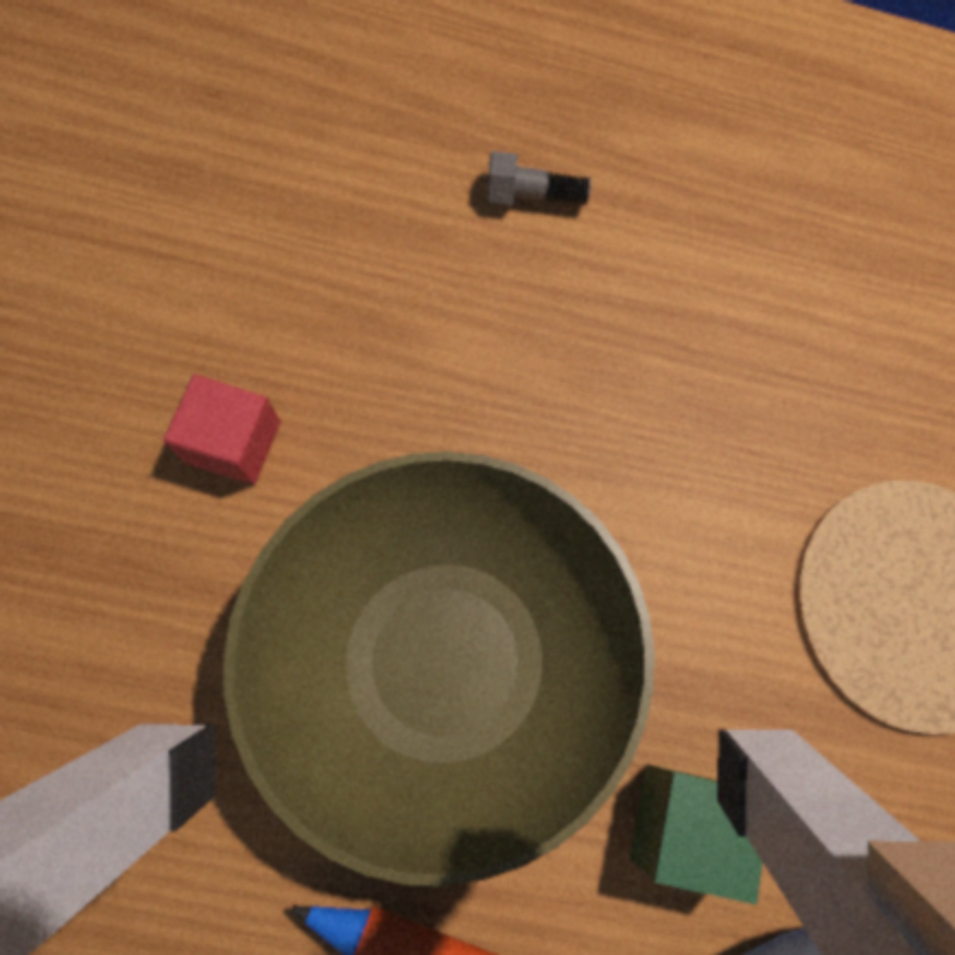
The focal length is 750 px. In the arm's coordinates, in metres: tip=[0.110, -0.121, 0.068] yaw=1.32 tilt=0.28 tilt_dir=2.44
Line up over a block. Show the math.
Block: at (691, 838)
Where the gripper would land: (453, 733)
Gap right in the picture ≈ 0.075 m
Gap up in the picture ≈ -0.029 m
Picture right, in the arm's axes = (cos(yaw), sin(yaw)) = (cos(1.32), sin(1.32)) = (0.248, 0.969)
Picture up, in the arm's axes = (-sin(yaw), cos(yaw)) = (-0.969, 0.248)
Move = gap right · picture right + gap up · picture up = 0.075 · (0.248, 0.969) + (-0.029) · (-0.969, 0.248) = (0.047, 0.065) m
Goal = tip + move = (0.110, -0.121) + (0.047, 0.065) = (0.157, -0.056) m
Length of the move = √(0.047² + 0.065²) = 0.080 m
Lined up before moving (within 0.02 m)? 0.080 ≥ 0.02, so no
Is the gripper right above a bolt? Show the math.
Bolt: at (532, 182)
Where the gripper would land: (453, 733)
Gap right in the picture ≈ 0.024 m
Gap up in the picture ≈ 0.215 m
Picture right, in the arm's axes = (cos(yaw), sin(yaw)) = (cos(1.32), sin(1.32)) = (0.248, 0.969)
Picture up, in the arm's axes = (-sin(yaw), cos(yaw)) = (-0.969, 0.248)
Move = gap right · picture right + gap up · picture up = 0.024 · (0.248, 0.969) + 0.215 · (-0.969, 0.248) = (-0.202, 0.077) m
Goal = tip + move = (0.110, -0.121) + (-0.202, 0.077) = (-0.092, -0.044) m
Length of the move = √((-0.202)² + 0.077²) = 0.216 m
Lined up (within 0.02 m)? 0.216 ≥ 0.02, so no
